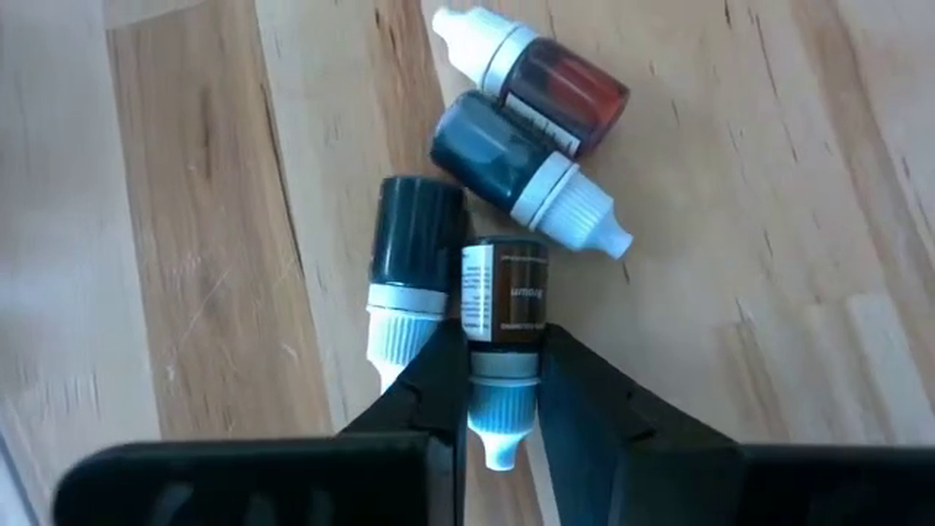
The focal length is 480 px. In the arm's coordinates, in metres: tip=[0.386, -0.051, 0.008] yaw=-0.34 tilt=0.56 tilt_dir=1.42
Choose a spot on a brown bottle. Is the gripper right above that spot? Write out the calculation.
Brown bottle: pixel (504, 313)
Where the gripper would land: (514, 349)
Error right in the picture ~ -0.001 m
Error up in the picture ~ 0.006 m
Picture right, in the arm's axes = (cos(yaw), sin(yaw)) = (cos(-0.34), sin(-0.34)) = (0.943, -0.333)
Picture up, in the arm's axes = (-sin(yaw), cos(yaw)) = (0.333, 0.943)
Move = error right * picture right + error up * picture up = -0.001 * (0.943, -0.333) + 0.006 * (0.333, 0.943) = (0.001, 0.006) m
New position = tip + move = (0.386, -0.051) + (0.001, 0.006) = (0.387, -0.045) m
Distance to move = sqrt(0.001**2 + 0.006**2) = 0.006 m
Lined up (within 0.02 m)? 0.006 < 0.02, so yes
